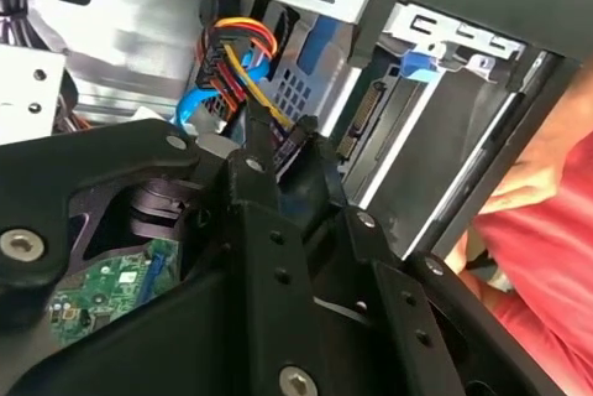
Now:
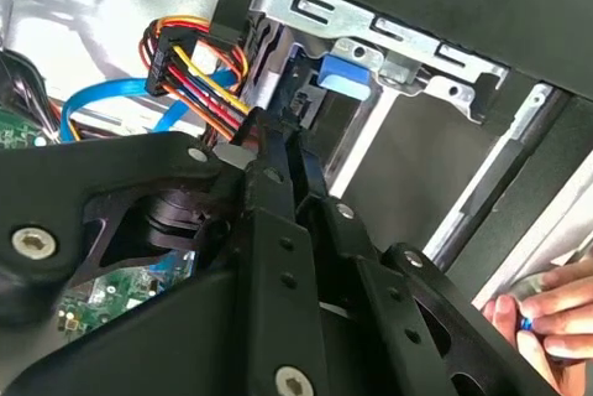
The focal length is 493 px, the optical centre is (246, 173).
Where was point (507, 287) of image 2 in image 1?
hidden
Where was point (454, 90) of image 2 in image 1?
[482, 62]
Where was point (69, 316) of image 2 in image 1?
[66, 306]
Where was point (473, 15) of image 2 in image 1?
[521, 14]
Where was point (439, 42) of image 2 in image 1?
[494, 35]
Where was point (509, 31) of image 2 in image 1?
[538, 22]
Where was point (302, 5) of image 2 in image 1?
[416, 23]
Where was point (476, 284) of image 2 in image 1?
[487, 195]
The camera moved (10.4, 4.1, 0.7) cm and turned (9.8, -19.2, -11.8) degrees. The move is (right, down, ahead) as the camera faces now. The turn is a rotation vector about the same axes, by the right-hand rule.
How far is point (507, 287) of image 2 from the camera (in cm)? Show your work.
In image 1: hidden, so can't triangulate
Depth by eye: about 42.3 cm
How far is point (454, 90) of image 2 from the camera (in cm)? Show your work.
In image 1: (482, 62)
Lens distortion: small
Corrected for the turn = (482, 62) rotated by (-9.8, 19.2, 11.8) degrees = (742, 213)
Parallax in x = 742 - 454 = 288 px
Pixels from centre = 742 - 246 = 496 px
Depth = (focal length * move right - pixels from centre * move ahead) / parallax = (493 * 10.4 - 496 * 0.7) / 288 = (5127.2 - 347.2) / 288 = 4780 / 288 = 16.6 cm
